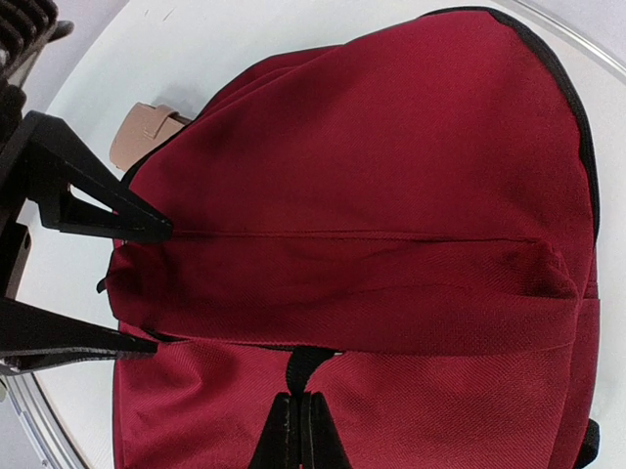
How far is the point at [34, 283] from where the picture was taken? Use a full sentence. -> Seen from the camera, the point at [34, 283] lies at a depth of 36.6 centimeters.
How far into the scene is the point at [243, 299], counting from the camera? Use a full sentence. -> The point at [243, 299] is at a depth of 14.4 centimeters.
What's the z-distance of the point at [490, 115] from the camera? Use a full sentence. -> Looking through the camera, the point at [490, 115] is about 15.0 centimeters away.
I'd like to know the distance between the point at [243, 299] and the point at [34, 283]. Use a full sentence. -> The point at [243, 299] and the point at [34, 283] are 42.1 centimeters apart.
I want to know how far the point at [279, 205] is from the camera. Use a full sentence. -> The camera sees the point at [279, 205] at a depth of 16.5 centimeters.
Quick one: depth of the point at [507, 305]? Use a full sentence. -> From where the picture was taken, the point at [507, 305] is about 10.7 centimeters away.
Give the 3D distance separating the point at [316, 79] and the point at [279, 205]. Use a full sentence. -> Between the point at [316, 79] and the point at [279, 205], the distance is 7.5 centimeters.
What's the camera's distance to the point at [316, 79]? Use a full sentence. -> The range from the camera to the point at [316, 79] is 17.4 centimeters.
